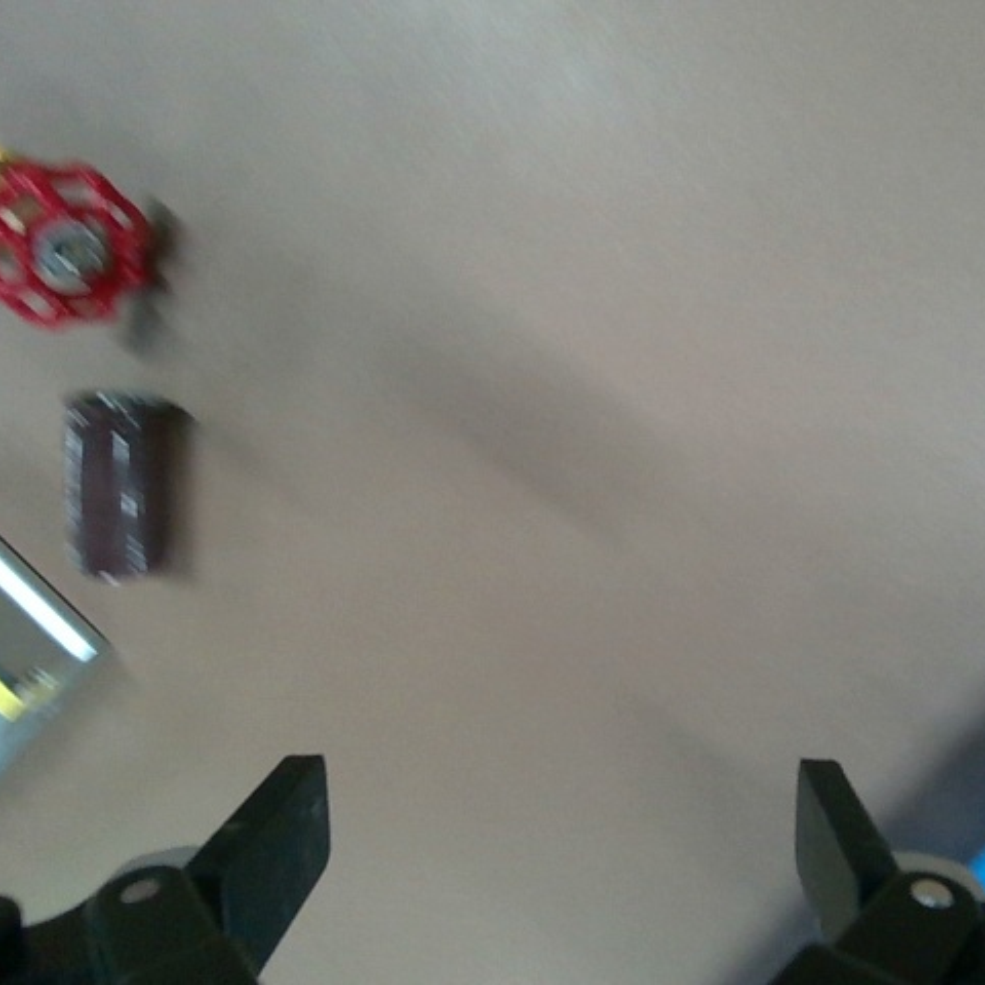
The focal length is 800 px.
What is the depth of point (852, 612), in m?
0.26
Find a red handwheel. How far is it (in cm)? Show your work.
Location: (60, 245)
Endpoints: (17, 313), (107, 181)
Size in pixels = √((107 - 17)² + (313 - 181)²) = 160 px
Actual size ≈ 4.9 cm
Distance from the camera = focal length × actual size / size in pixels = 800 × 4.9 / 160 = 24.5 cm
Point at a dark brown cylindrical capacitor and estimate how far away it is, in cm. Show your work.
Location: (124, 436)
Endpoints: (119, 579), (128, 393)
Size in pixels = √((128 - 119)² + (579 - 393)²) = 186 px
Actual size ≈ 6.5 cm
Distance from the camera = focal length × actual size / size in pixels = 800 × 6.5 / 186 = 28.0 cm
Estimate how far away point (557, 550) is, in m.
0.27
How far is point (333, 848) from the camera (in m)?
0.32
